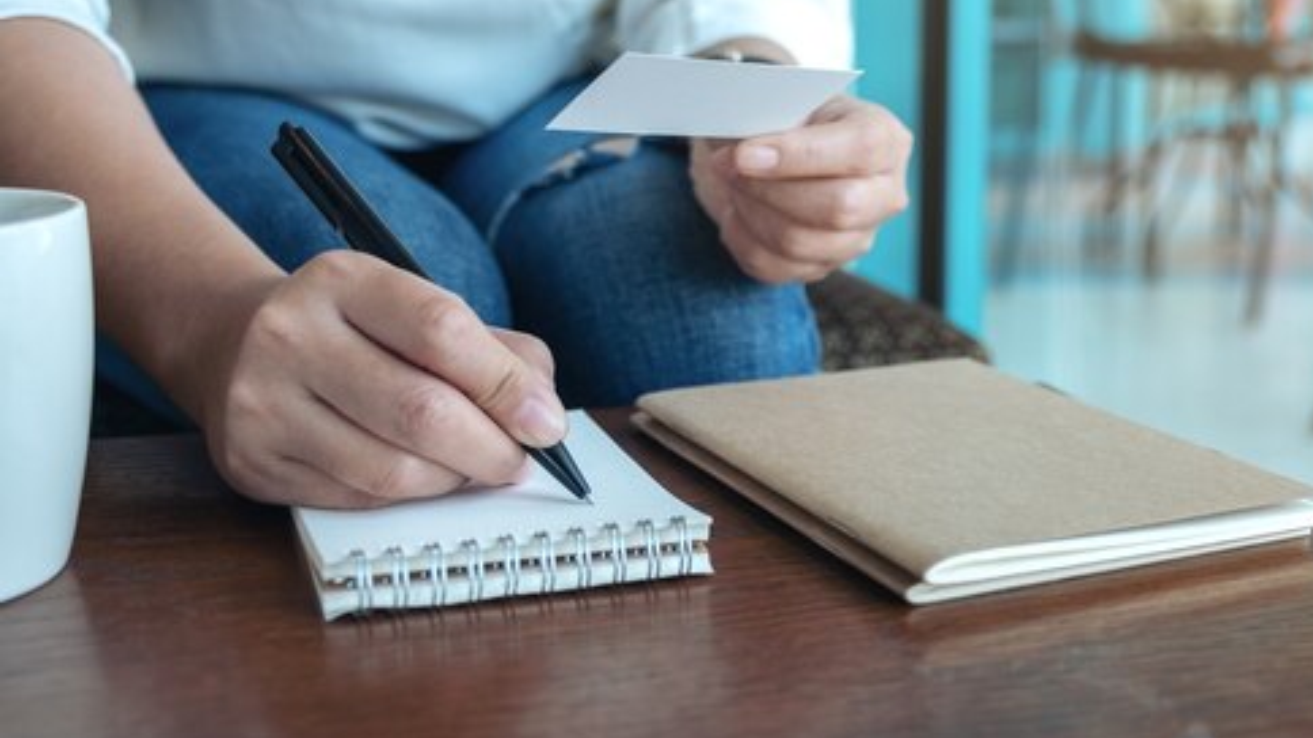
From where the picture was taken, the white spiral notebook seen at (508, 538) is about 62 centimetres away.
The range from the camera to the blank white business card seen at (698, 96) is 68 centimetres.
The z-distance from the camera to the beige notebook seen at (969, 476) is 67 centimetres.
Out of the point at (1127, 690) and the point at (112, 231), the one further from the camera is the point at (112, 231).
